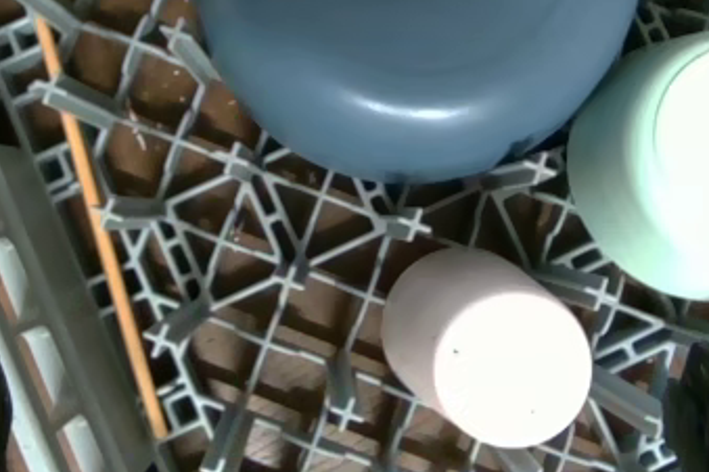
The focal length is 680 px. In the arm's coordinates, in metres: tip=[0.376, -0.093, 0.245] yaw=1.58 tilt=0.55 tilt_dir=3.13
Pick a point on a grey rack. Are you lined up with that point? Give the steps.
Grey rack: pixel (247, 314)
Spot straight below the gripper: (324, 288)
Gap right in the image ≈ -0.038 m
Gap up in the image ≈ -0.013 m
Image right, in the arm's axes = (cos(yaw), sin(yaw)) = (cos(1.58), sin(1.58)) = (-0.009, 1.000)
Image up, in the arm's axes = (-sin(yaw), cos(yaw)) = (-1.000, -0.009)
Move = gap right × image right + gap up × image up = -0.038 × (-0.009, 1.000) + (-0.013) × (-1.000, -0.009) = (0.013, -0.038) m
New position = tip + move = (0.376, -0.093) + (0.013, -0.038) = (0.389, -0.131) m
Distance to move = √(0.013² + (-0.038)²) = 0.040 m
Lined up (within 0.02 m)? 0.040 ≥ 0.02, so no
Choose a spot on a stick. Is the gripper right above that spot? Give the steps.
Stick: pixel (80, 157)
Spot straight below the gripper: (324, 288)
Gap right in the image ≈ -0.116 m
Gap up in the image ≈ 0.063 m
Image right, in the arm's axes = (cos(yaw), sin(yaw)) = (cos(1.58), sin(1.58)) = (-0.009, 1.000)
Image up, in the arm's axes = (-sin(yaw), cos(yaw)) = (-1.000, -0.009)
Move = gap right × image right + gap up × image up = -0.116 × (-0.009, 1.000) + 0.063 × (-1.000, -0.009) = (-0.062, -0.117) m
New position = tip + move = (0.376, -0.093) + (-0.062, -0.117) = (0.314, -0.210) m
Distance to move = √((-0.062)² + (-0.117)²) = 0.132 m
Lined up (within 0.02 m)? 0.132 ≥ 0.02, so no
